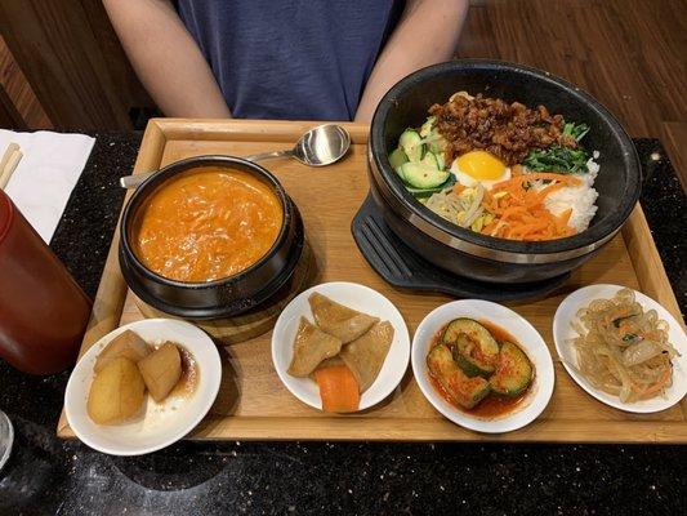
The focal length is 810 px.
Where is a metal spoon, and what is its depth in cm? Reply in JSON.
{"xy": [303, 152], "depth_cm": 68.9}
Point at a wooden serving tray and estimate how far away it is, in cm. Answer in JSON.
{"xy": [340, 258], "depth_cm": 63.6}
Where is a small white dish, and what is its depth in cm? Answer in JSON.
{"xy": [155, 413], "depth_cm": 54.3}
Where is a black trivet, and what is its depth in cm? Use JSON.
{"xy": [428, 272], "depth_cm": 60.5}
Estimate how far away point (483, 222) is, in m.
0.614
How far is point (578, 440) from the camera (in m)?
0.553
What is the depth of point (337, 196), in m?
0.673
